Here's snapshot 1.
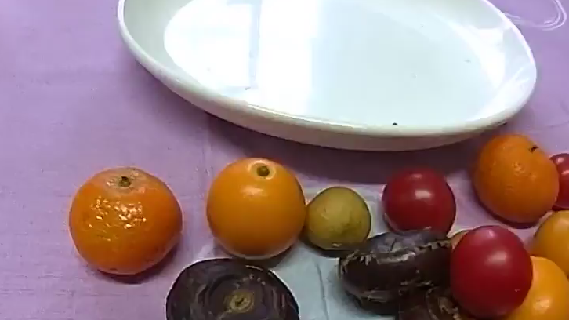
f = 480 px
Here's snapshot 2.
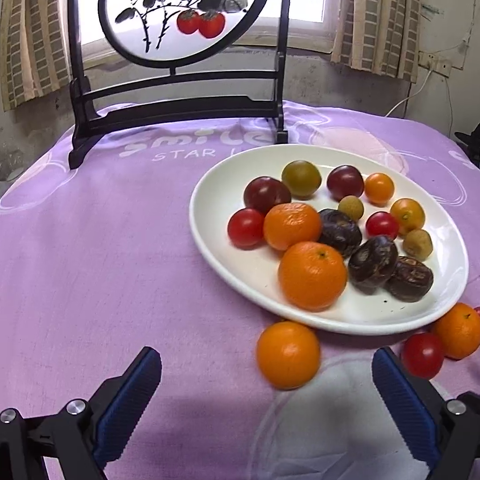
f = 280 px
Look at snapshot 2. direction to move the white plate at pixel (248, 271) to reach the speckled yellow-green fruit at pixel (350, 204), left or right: right
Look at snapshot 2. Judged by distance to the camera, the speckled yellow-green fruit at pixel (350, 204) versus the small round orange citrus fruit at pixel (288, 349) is farther.
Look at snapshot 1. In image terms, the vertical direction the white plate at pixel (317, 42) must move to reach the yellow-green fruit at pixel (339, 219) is down.
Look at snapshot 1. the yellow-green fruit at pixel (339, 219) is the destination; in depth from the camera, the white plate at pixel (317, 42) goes closer
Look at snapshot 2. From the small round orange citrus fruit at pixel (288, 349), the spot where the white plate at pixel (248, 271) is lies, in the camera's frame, 0.025 m left, 0.043 m up and 0.063 m forward.
